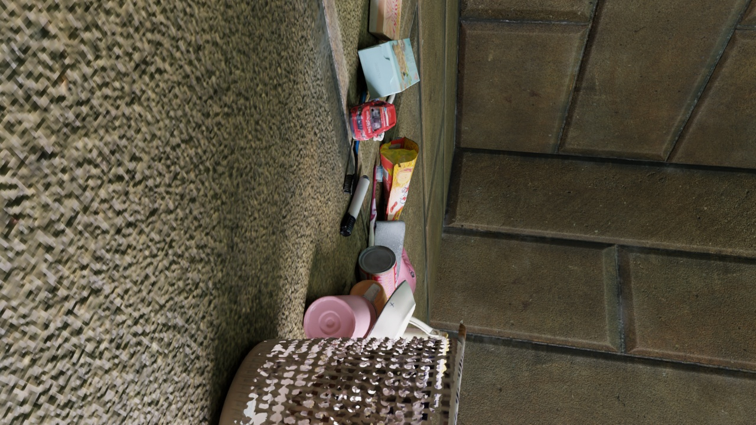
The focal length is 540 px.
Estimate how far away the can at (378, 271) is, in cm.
95.1
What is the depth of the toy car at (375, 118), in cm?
79.4
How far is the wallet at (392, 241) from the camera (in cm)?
105.1
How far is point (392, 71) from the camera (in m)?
0.833
